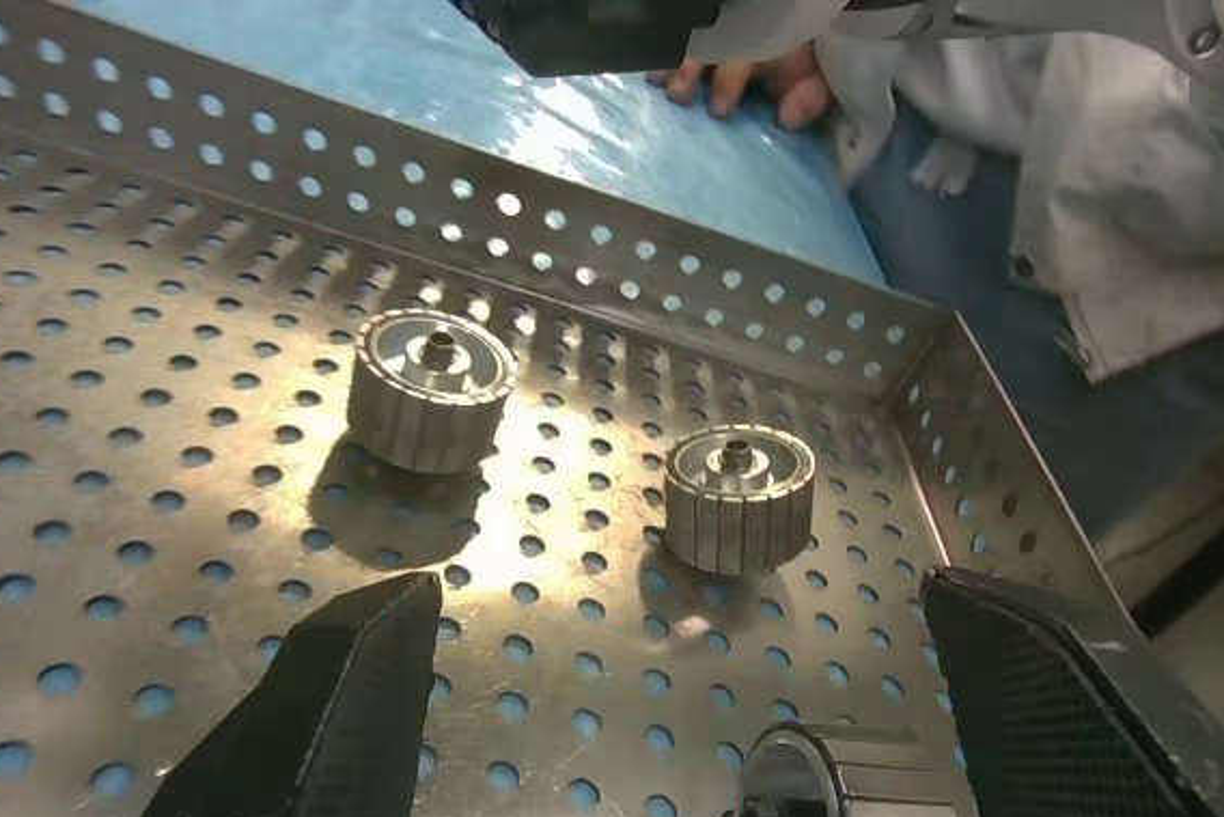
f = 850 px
**Question:** Width across the ridged metal roller @ <432, 376>, please.
A) 0.034 m
B) 0.004 m
C) 0.016 m
D) 0.007 m
**Answer:** A

